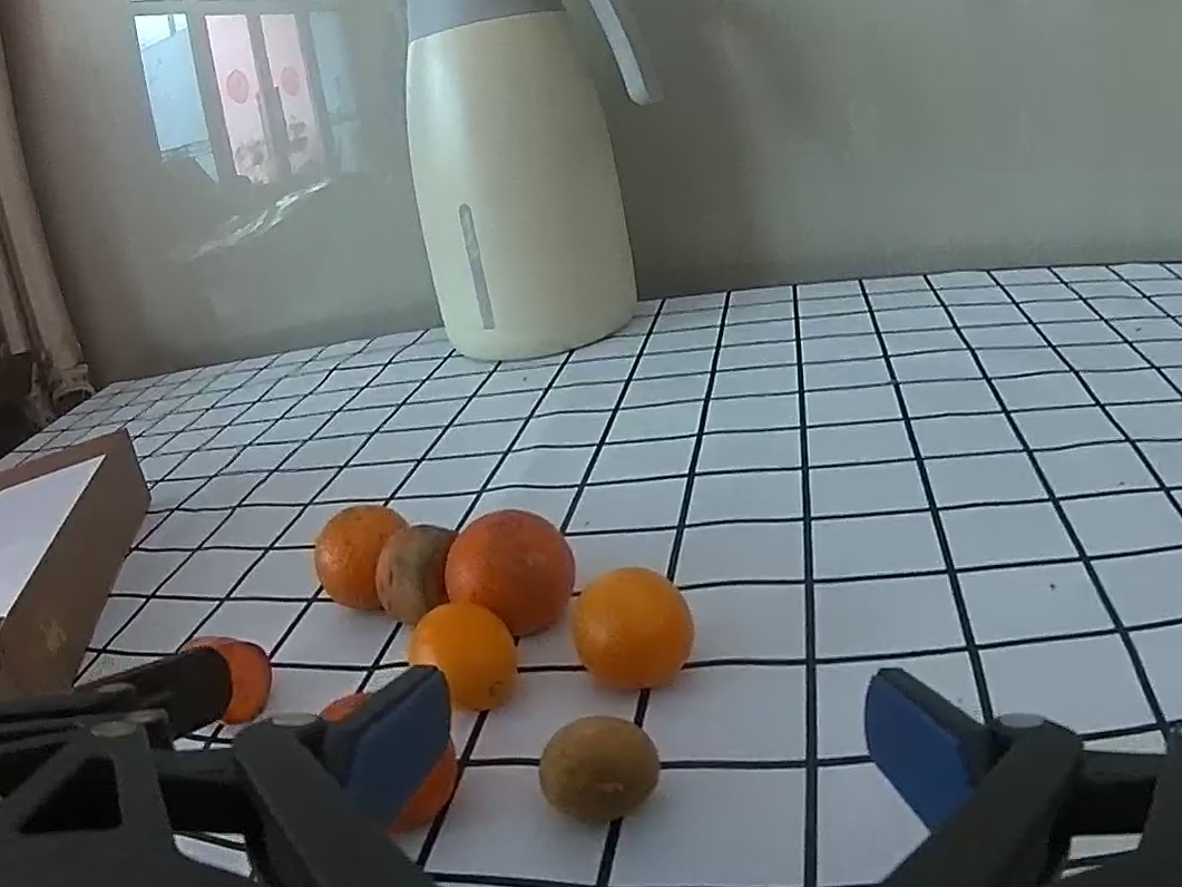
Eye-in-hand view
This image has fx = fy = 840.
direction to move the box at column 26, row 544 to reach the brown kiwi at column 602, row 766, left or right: right
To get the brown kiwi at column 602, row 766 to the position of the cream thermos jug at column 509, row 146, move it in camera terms 8cm to the left, 26cm up and 28cm forward.
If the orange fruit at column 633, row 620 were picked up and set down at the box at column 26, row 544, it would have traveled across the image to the left.
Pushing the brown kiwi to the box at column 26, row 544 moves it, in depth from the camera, farther
